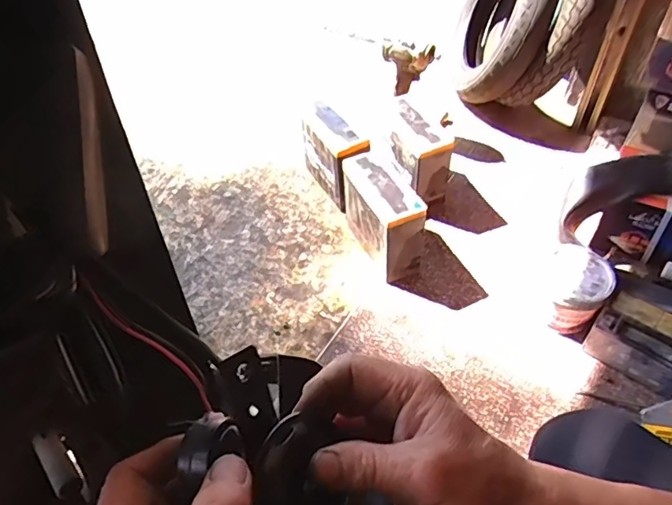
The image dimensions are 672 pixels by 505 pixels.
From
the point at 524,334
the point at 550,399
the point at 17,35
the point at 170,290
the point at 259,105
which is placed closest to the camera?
the point at 17,35

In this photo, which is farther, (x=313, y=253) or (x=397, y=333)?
(x=313, y=253)

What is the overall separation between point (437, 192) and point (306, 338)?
397 mm

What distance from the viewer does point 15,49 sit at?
0.223 m

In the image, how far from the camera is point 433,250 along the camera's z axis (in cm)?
105.3

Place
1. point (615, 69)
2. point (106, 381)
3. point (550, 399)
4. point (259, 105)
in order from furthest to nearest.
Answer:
point (259, 105) → point (615, 69) → point (550, 399) → point (106, 381)

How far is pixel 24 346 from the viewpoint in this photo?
229 millimetres

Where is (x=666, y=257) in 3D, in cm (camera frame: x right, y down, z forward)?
(58.6, 0.9, 95.2)

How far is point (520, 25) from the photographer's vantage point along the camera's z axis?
1105 millimetres

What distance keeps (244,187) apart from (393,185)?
1.289 ft

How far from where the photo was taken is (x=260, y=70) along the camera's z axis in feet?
5.806

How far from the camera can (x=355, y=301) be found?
976mm

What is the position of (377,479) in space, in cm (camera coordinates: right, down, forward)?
(2.0, 10.8, 25.5)

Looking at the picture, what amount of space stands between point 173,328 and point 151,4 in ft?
6.087

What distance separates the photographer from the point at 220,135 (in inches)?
68.13

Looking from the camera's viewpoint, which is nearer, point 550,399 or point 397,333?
point 550,399

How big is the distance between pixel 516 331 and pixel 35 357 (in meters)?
0.826

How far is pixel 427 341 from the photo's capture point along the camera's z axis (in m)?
0.934

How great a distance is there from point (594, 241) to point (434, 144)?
1.203 ft

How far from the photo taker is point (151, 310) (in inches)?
11.47

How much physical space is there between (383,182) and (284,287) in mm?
270

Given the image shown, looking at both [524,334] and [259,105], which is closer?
[524,334]

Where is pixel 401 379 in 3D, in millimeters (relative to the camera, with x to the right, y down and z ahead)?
(35, 68, 287)
